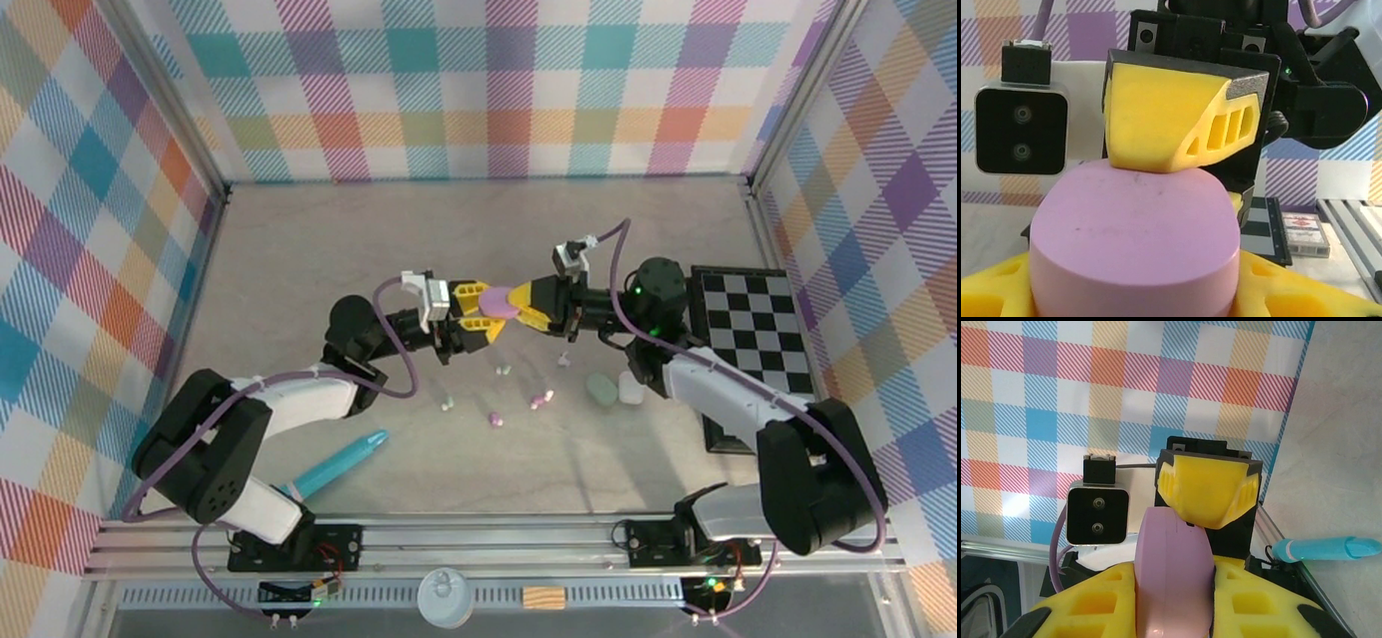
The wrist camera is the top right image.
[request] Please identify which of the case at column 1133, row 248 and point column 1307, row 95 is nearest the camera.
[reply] The case at column 1133, row 248 is closer.
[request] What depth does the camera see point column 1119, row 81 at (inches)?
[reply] Estimated at 4.1 in.
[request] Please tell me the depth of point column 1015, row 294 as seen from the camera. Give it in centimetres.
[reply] Depth: 6.8 cm.
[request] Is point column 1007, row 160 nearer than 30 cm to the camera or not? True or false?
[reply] true
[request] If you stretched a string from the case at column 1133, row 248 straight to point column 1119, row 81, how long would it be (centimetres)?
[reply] Looks like 5.3 cm.
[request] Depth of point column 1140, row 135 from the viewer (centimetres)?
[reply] Maybe 9.3 cm.
